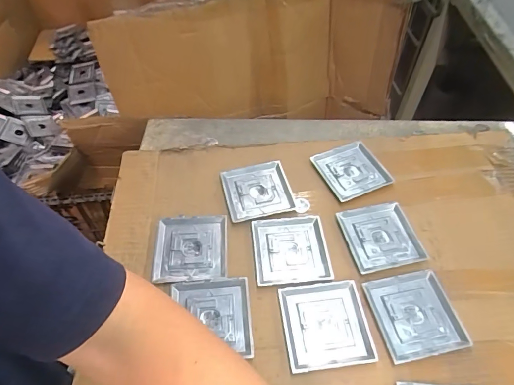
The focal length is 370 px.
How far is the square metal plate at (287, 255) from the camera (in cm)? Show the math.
Edges: (253, 255), (327, 248)
Real size ≈ 9.3 cm
Size in pixels = √((327 − 253)² + (255 − 248)²) = 74 px
Distance from the camera = focal length × real size ÷ size in pixels = 370 × 9.3 ÷ 74 = 46.5 cm
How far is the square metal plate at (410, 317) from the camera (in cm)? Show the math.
Edges: (401, 274), (434, 355)
Real size ≈ 9.9 cm
Size in pixels = √((434 − 401)² + (355 − 274)²) = 87 px
Distance from the camera = focal length × real size ÷ size in pixels = 370 × 9.9 ÷ 87 = 42.1 cm
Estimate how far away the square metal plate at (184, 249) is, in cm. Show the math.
Edges: (154, 250), (226, 250)
Real size ≈ 9.3 cm
Size in pixels = 226 − 154 = 72 px
Distance from the camera = focal length × real size ÷ size in pixels = 370 × 9.3 ÷ 72 = 47.8 cm
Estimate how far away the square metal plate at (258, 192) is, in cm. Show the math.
Edges: (225, 199), (289, 185)
Real size ≈ 9.4 cm
Size in pixels = √((289 − 225)² + (199 − 185)²) = 66 px
Distance from the camera = focal length × real size ÷ size in pixels = 370 × 9.4 ÷ 66 = 52.7 cm
